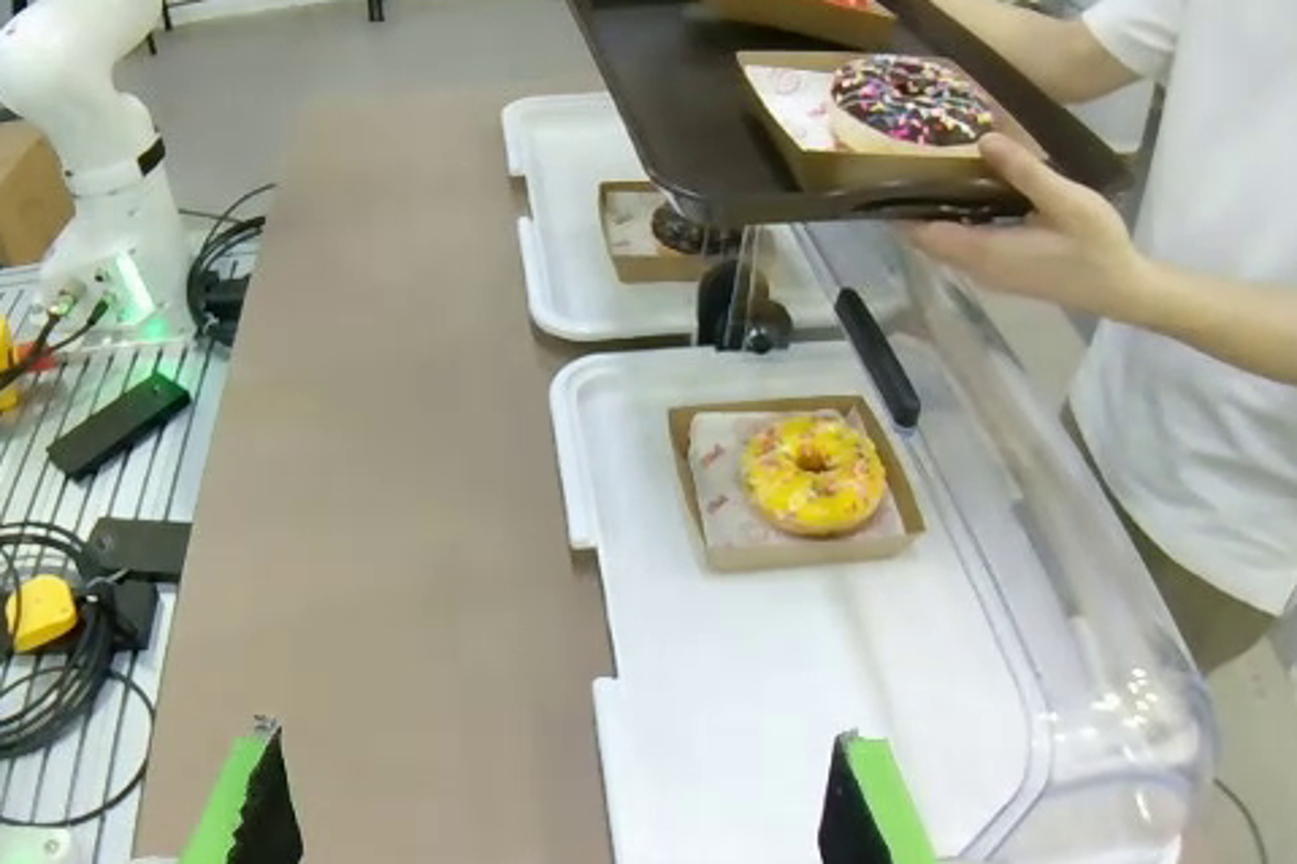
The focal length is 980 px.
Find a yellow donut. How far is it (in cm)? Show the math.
Location: (813, 469)
Edge pixels: (743, 475), (884, 475)
Span in the image = 884 - 743 = 141 px
Actual span ~ 9.3 cm
Distance = focal length * actual span / span in the image = 980 * 9.3 / 141 = 64.6 cm
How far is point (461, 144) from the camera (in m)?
1.039
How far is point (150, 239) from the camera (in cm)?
102.7
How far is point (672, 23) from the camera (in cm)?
65.9
